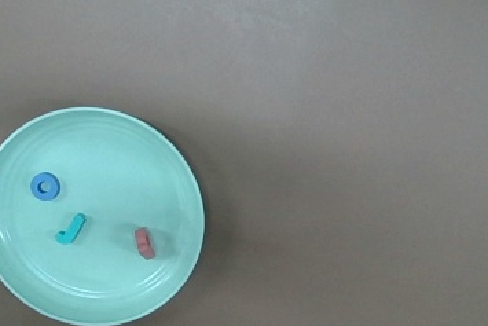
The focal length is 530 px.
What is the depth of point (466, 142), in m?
0.467
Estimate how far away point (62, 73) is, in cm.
46.9
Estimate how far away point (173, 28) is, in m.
0.460
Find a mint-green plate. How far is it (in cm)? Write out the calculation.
Position in the image: (125, 178)
Endpoints: (90, 107), (90, 325)
Span in the image = 325 − 107 = 218 px
Actual span ≈ 19.6 cm
Distance from the camera = focal length × actual span ÷ span in the image = 530 × 19.6 ÷ 218 = 47.7 cm
